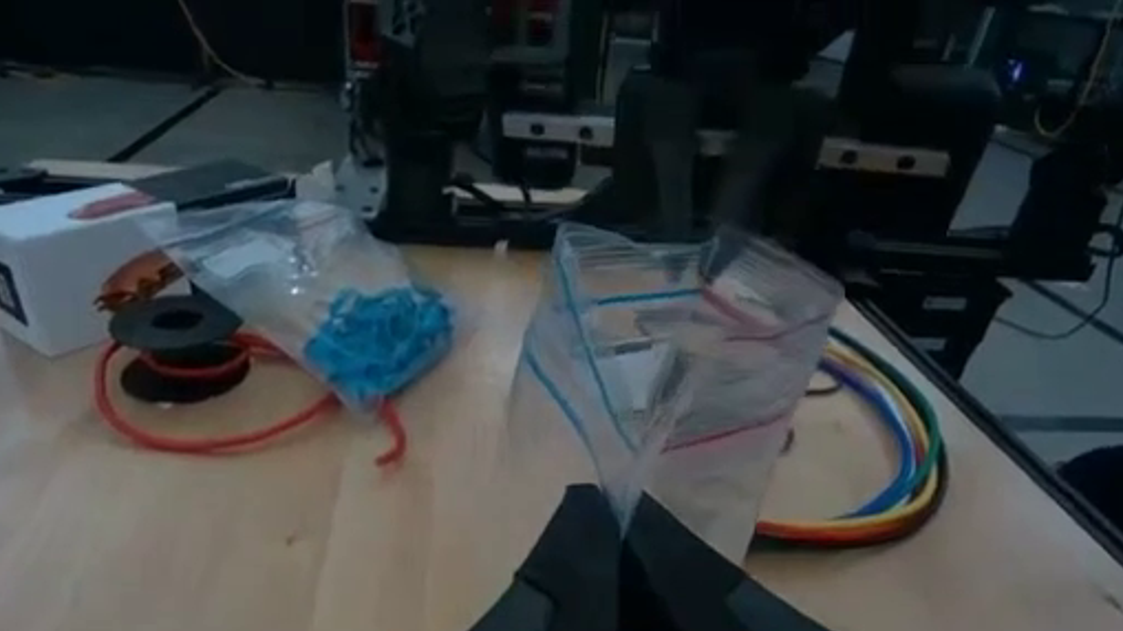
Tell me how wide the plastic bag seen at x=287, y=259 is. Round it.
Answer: ~6 inches
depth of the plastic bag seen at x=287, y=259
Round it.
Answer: ~16 inches
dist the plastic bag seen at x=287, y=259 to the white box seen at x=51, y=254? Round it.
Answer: ~5 inches
